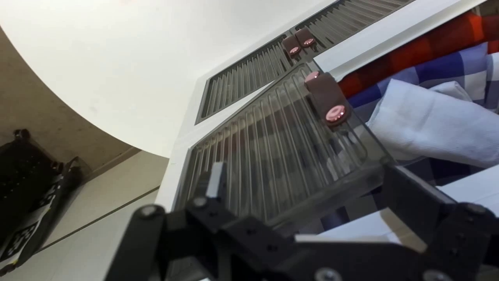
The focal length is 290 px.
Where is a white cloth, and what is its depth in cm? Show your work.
Position in the image: (427, 124)
Opposite edges: (428, 156), (447, 95)
Size in pixels = √((447 − 428)² + (156 − 95)²) = 64 px
Actual size ≈ 6.9 cm
Depth = focal length × actual size ÷ size in pixels = 290 × 6.9 ÷ 64 = 31.3 cm
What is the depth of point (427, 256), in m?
0.080
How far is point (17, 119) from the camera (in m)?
1.699
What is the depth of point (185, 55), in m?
0.667
